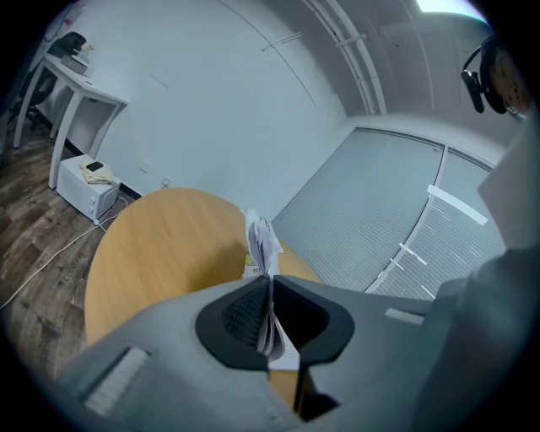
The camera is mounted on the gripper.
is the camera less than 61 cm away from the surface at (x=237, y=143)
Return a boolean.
false
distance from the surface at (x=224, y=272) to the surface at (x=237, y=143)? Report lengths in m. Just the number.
1.252
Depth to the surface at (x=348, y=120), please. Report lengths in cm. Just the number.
146.1
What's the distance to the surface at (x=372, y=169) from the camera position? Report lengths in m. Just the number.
0.953
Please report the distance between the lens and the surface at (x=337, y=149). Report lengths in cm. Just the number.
134.7
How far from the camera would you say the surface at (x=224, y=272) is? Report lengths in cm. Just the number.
24.0
